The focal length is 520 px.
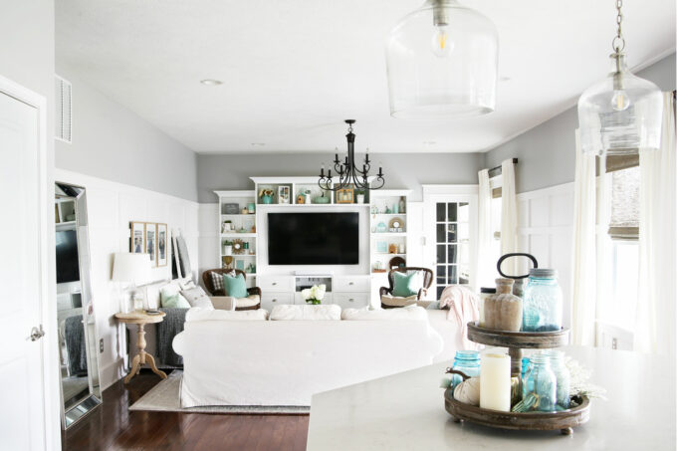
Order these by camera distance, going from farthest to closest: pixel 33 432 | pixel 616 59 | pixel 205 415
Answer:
1. pixel 205 415
2. pixel 33 432
3. pixel 616 59

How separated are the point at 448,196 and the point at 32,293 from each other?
7.03 meters

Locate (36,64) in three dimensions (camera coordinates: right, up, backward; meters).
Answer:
(-1.46, 0.78, -2.51)

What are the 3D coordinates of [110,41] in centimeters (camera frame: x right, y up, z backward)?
(-154, 124, -352)

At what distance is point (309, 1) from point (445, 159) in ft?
19.8

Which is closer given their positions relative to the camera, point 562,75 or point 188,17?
point 188,17

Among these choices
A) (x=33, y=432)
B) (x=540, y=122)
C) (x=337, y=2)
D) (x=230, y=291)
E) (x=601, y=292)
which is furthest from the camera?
(x=230, y=291)

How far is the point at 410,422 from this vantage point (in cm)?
144

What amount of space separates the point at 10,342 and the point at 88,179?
2520 millimetres

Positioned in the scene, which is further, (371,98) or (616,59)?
(371,98)

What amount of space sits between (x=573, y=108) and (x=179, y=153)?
516 centimetres

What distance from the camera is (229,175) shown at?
8609 mm

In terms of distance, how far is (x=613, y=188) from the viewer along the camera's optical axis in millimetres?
4762

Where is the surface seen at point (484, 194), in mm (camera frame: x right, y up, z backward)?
(2313, 489, -8258)

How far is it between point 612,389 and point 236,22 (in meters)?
2.80

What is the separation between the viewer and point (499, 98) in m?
5.05

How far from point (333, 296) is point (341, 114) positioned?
11.4 ft

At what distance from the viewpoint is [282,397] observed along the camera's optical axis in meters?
4.10

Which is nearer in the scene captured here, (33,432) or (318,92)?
(33,432)

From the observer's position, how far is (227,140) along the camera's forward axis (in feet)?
24.2

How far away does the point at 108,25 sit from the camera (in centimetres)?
325

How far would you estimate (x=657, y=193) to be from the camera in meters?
3.71

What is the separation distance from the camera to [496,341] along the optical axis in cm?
142
